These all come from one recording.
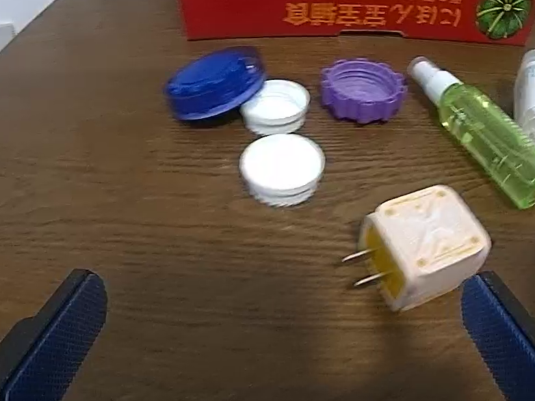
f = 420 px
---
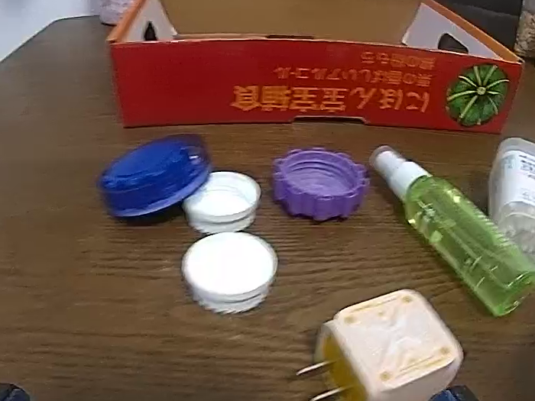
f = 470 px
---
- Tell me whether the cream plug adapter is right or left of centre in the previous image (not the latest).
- Right
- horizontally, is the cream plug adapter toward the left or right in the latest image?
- Right
